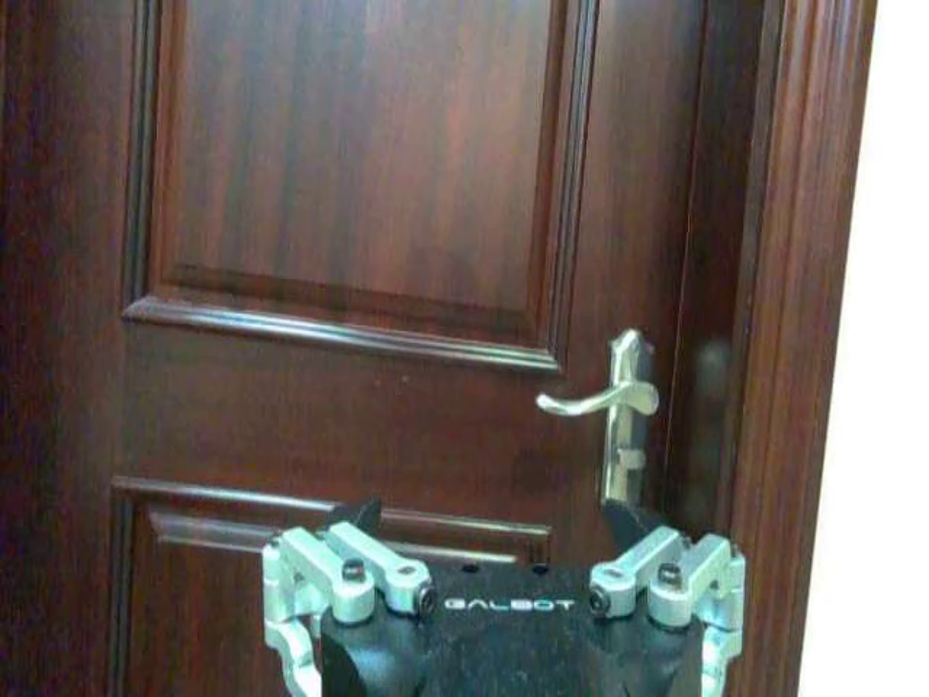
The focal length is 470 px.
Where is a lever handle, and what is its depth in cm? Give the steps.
Pixel: (640, 395)
Edge pixels: (537, 399), (658, 397)
Apparent size = √((658 - 537)² + (399 - 397)²) = 121 px
Actual size ≈ 11.8 cm
Distance from the camera = focal length · actual size / apparent size = 470 · 11.8 / 121 = 45.8 cm
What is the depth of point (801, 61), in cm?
37.9
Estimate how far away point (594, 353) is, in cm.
49.1
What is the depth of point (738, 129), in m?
0.416
